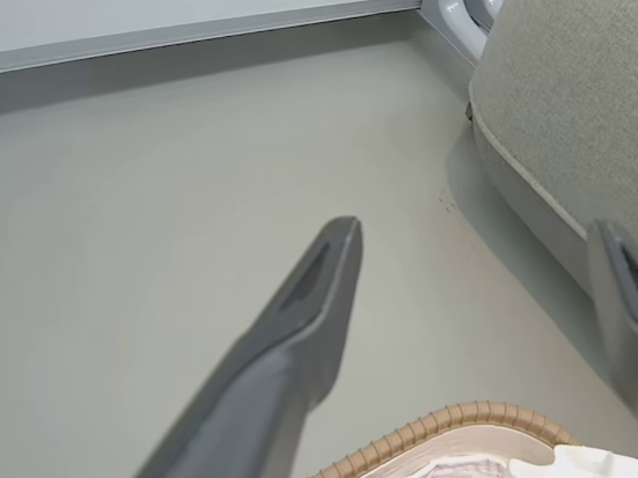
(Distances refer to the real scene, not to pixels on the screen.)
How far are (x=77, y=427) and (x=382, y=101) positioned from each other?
1.393 feet

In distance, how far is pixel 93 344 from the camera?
16.23 inches

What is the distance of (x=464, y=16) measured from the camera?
693 mm

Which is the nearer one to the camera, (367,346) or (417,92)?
(367,346)

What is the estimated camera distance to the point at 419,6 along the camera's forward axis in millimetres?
725

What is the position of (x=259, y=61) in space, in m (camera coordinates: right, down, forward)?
(-0.059, -0.189, 0.641)

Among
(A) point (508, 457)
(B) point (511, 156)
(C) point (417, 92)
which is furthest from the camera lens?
(C) point (417, 92)

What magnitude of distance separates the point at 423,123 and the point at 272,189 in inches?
7.77

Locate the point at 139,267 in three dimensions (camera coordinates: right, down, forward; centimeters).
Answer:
(-12.6, 2.1, 45.4)

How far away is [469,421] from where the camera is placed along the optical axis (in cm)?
26.7

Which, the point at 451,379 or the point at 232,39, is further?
the point at 232,39

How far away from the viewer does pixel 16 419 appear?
1.236 feet

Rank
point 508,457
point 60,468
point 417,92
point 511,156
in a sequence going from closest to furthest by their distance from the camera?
point 508,457 < point 60,468 < point 511,156 < point 417,92

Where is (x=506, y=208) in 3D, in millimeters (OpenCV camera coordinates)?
(185, -31, 542)

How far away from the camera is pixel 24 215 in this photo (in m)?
0.472

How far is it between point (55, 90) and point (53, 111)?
28 mm

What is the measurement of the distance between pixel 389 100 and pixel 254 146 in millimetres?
172

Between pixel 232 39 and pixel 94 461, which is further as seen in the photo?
pixel 232 39

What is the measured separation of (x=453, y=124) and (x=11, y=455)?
0.483m

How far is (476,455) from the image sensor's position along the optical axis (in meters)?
0.253

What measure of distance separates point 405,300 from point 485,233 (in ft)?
0.384

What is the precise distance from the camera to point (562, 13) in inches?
15.49

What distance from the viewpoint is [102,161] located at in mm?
517
